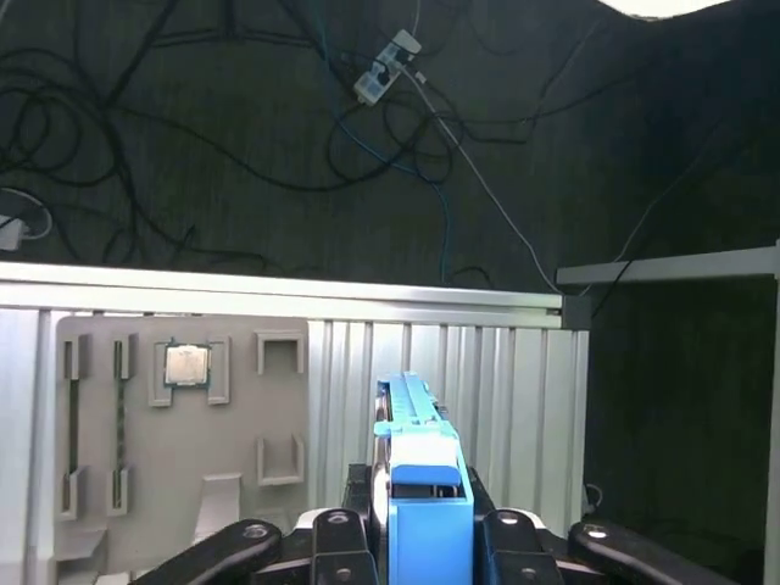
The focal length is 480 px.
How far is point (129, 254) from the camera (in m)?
1.117
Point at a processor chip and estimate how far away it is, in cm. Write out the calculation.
Position in the image: (188, 362)
Edges: (165, 365), (209, 365)
Size in the image = 209 - 165 = 44 px
Real size ~ 3.5 cm
Distance = focal length * real size / size in the image = 480 * 3.5 / 44 = 38.2 cm
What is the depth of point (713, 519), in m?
1.582
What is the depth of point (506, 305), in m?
0.505
